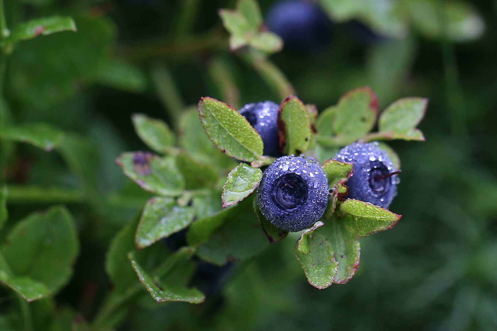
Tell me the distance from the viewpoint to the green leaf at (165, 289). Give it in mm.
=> 91 mm
